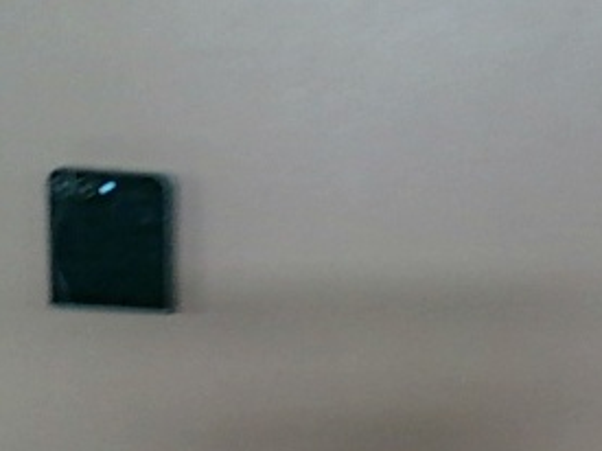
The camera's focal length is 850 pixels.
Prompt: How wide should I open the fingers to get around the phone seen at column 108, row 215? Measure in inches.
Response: 2.8 in

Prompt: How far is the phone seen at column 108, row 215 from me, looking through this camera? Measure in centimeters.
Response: 49.6 cm

